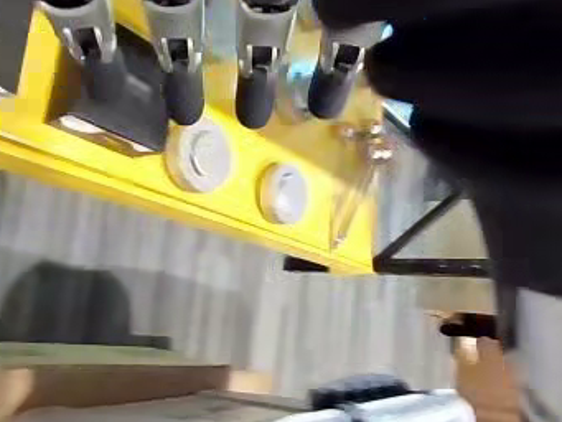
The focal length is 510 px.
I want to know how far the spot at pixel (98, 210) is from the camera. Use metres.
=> roughly 0.842 m
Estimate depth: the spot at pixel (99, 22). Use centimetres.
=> roughly 15.9 cm
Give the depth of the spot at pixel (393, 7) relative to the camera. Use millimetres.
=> roughly 96 mm
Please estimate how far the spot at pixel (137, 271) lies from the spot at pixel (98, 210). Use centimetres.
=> roughly 13.5 cm
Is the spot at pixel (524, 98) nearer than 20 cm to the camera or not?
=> yes
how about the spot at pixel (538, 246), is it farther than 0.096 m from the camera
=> yes
